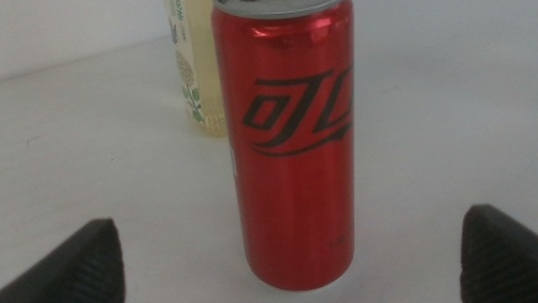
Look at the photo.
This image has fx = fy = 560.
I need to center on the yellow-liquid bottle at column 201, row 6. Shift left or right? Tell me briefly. Confirmed: left.
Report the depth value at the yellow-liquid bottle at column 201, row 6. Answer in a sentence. It's about 13.5 in away.
